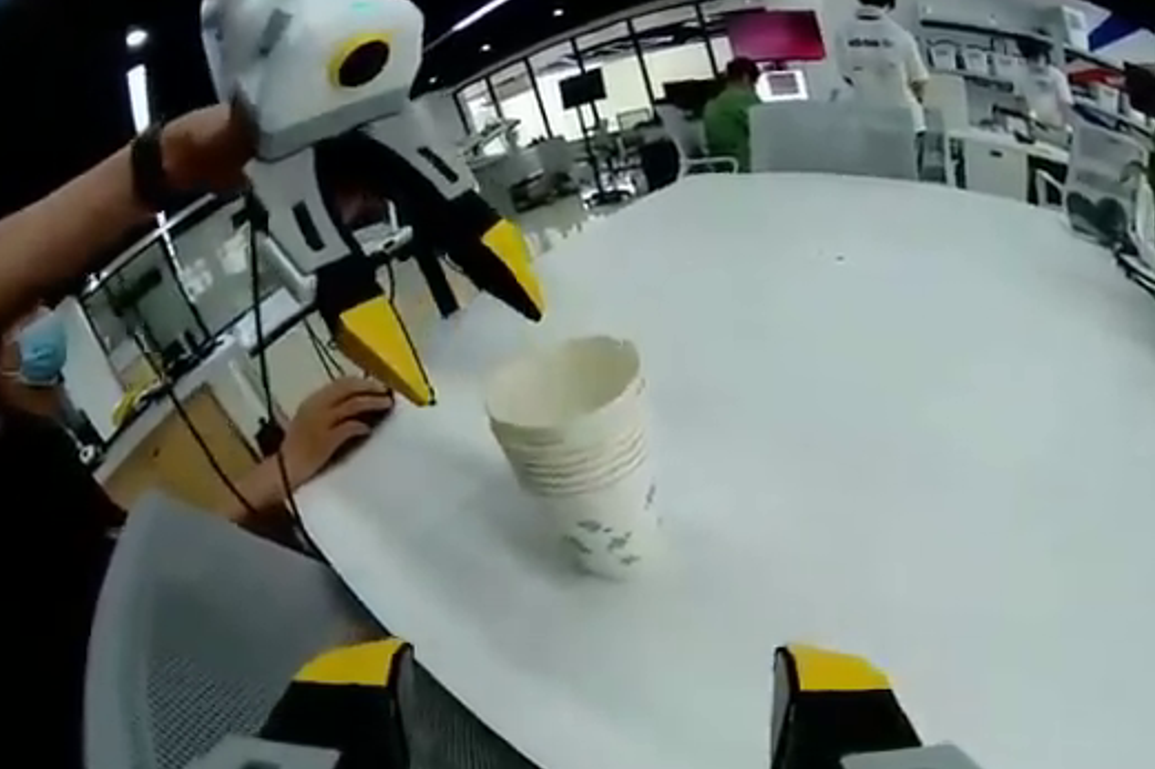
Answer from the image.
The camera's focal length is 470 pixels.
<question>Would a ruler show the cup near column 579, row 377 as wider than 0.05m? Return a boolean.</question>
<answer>True</answer>
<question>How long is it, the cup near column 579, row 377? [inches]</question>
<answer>Around 4.8in</answer>
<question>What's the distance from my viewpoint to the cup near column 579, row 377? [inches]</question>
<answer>Around 9.7in</answer>
